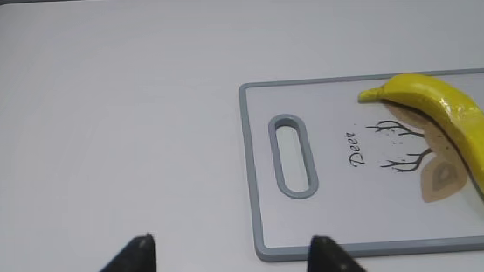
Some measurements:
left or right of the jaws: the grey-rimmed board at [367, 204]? right
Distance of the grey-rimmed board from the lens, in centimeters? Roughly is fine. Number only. 40
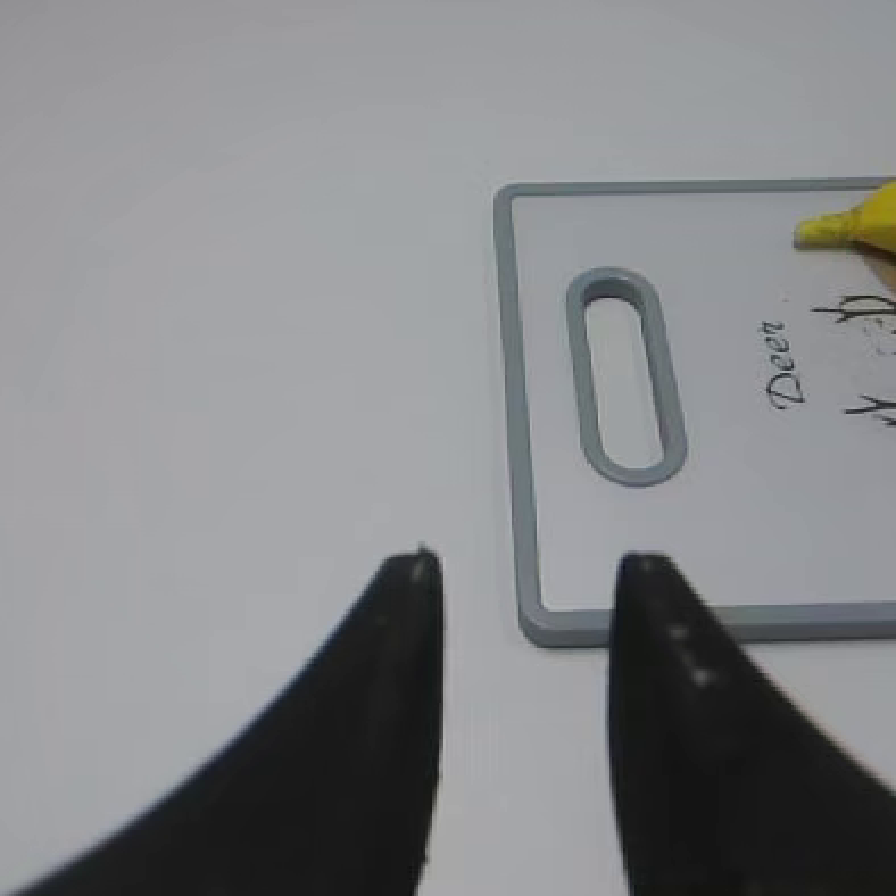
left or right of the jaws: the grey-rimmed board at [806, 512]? right
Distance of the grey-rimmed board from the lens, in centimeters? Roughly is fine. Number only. 41
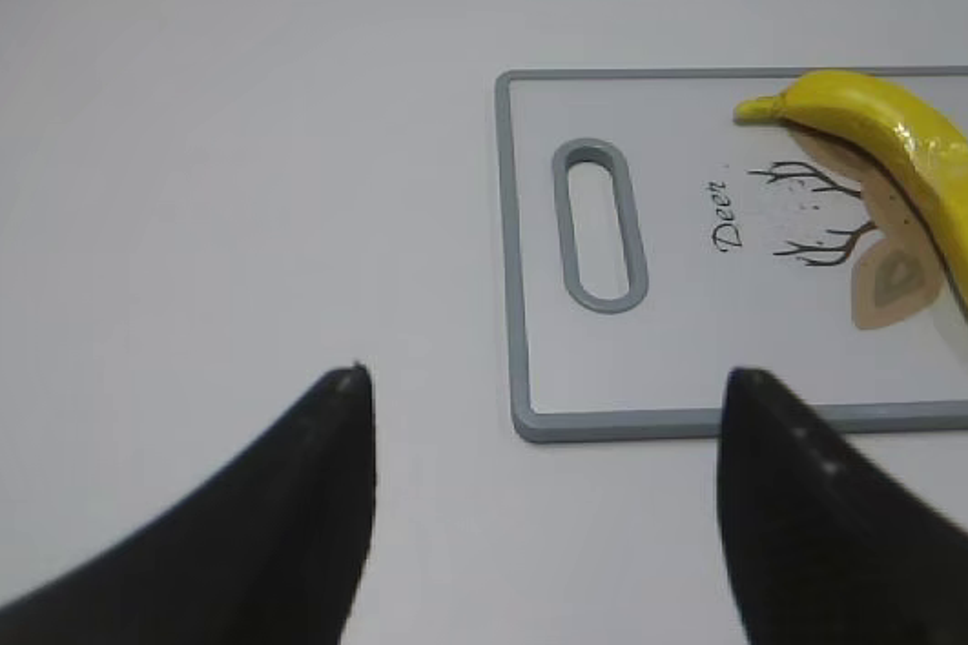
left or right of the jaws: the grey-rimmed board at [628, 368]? right
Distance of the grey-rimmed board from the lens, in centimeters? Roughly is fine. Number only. 40
